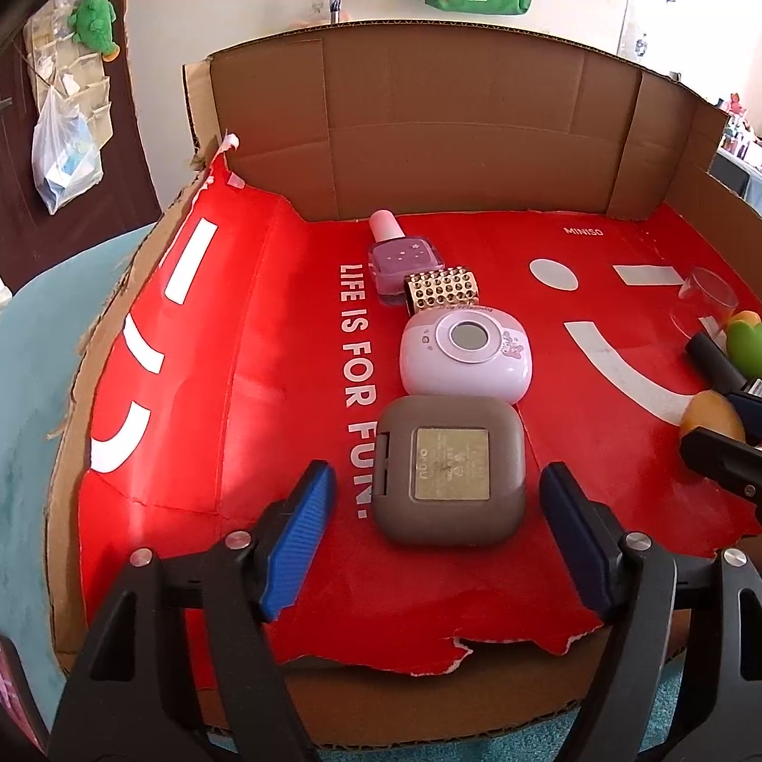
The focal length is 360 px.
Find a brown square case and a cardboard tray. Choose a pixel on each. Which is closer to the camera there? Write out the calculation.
Brown square case: at (451, 478), depth ≈ 10.6 cm
Cardboard tray: at (451, 135), depth ≈ 19.6 cm
Comparison: 10.6 < 19.6
Closer to the camera: brown square case
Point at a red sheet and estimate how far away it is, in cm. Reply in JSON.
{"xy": [252, 364], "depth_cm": 13.5}
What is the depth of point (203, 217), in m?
0.148
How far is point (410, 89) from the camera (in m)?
0.166
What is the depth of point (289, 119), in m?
0.165
